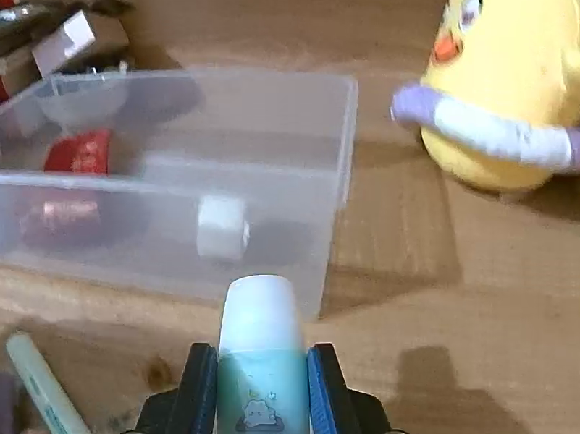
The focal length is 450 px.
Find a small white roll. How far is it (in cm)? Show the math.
Location: (222, 223)
Endpoints: (198, 227), (249, 230)
Size in pixels = sqrt((249 - 198)^2 + (230 - 227)^2) = 51 px
True size: about 2.4 cm
Distance = focal length * true size / size in pixels = 450 * 2.4 / 51 = 21.2 cm
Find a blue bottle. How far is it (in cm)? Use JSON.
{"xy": [263, 377], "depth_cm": 10.8}
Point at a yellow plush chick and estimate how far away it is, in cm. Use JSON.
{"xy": [516, 50], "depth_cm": 22.3}
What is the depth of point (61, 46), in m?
0.367
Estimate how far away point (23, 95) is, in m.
0.308
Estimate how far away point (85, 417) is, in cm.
18.5
